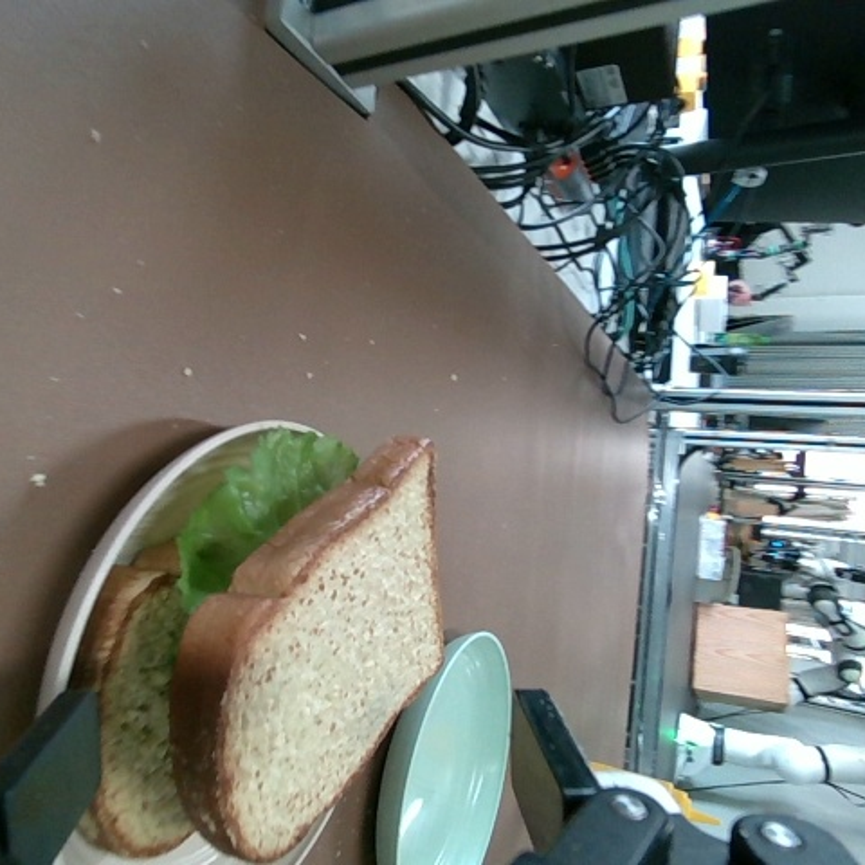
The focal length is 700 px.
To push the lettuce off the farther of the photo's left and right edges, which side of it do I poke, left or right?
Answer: left
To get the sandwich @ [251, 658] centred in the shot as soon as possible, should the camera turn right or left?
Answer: left
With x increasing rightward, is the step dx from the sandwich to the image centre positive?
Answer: yes
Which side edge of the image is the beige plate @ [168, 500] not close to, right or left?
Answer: right
